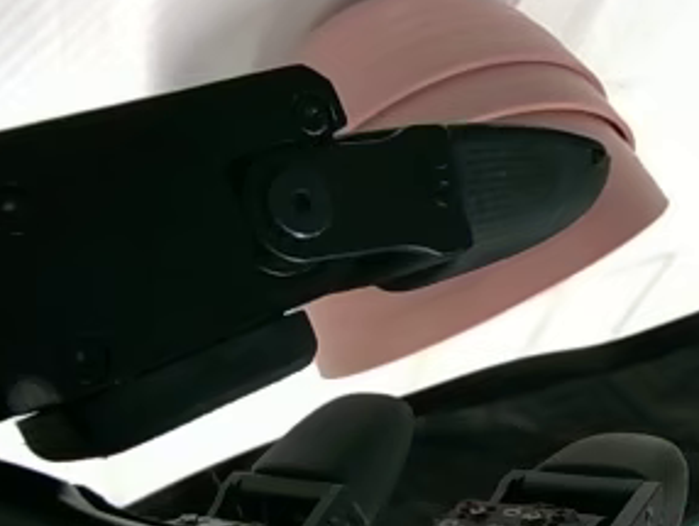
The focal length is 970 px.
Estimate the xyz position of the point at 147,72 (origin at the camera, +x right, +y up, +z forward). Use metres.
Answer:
(-0.058, 0.055, 0.308)

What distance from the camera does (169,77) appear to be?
314mm

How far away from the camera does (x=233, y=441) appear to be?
55.4 centimetres

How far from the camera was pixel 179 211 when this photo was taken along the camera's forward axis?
0.313 ft

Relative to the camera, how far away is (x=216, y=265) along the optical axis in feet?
0.319

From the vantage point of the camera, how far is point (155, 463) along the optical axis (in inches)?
21.13

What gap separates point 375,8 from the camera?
0.300 metres

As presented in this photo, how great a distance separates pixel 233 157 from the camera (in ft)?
0.326

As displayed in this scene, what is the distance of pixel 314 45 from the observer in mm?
310

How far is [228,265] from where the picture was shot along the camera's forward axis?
98 millimetres
